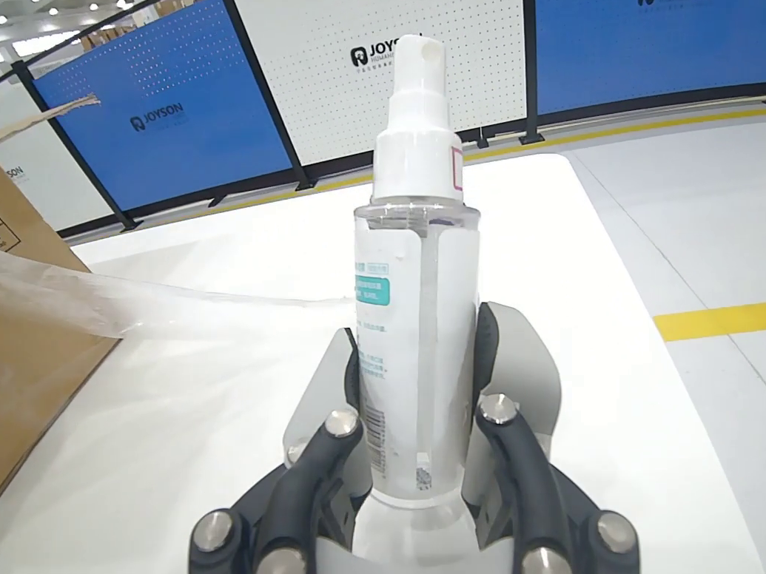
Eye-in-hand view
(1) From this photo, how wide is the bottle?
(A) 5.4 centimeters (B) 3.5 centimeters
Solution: B
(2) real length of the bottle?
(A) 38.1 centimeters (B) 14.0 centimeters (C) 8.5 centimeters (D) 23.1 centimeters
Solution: B
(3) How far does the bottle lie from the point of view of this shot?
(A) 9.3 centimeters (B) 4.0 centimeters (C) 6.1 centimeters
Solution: A
